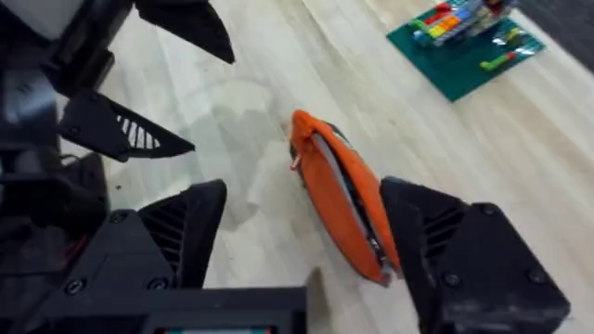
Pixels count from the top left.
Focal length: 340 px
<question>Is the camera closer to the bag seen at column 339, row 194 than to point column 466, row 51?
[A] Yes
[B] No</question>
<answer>A</answer>
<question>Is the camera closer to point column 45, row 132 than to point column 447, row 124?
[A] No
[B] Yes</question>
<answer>A</answer>
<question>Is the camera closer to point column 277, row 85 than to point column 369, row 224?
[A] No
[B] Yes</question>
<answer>A</answer>
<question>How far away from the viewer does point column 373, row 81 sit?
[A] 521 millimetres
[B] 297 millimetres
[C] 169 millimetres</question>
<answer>A</answer>
